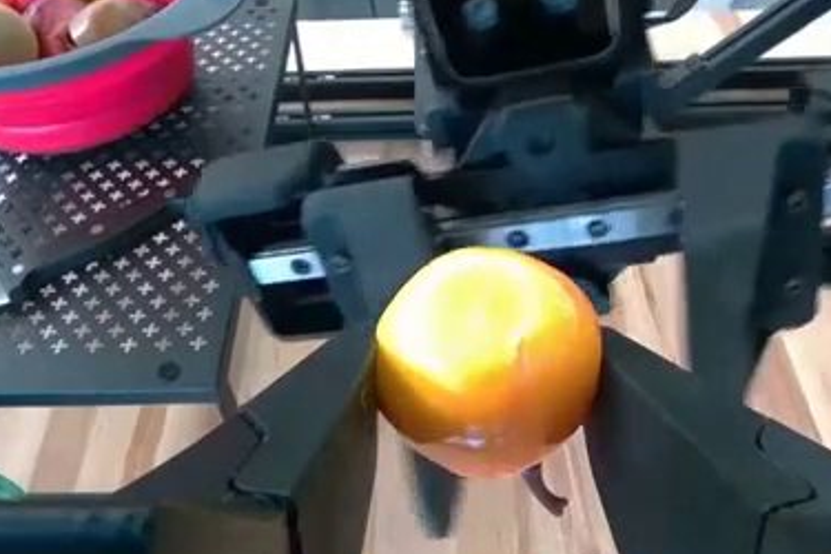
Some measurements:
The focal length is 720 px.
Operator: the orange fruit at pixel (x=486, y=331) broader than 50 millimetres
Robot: No
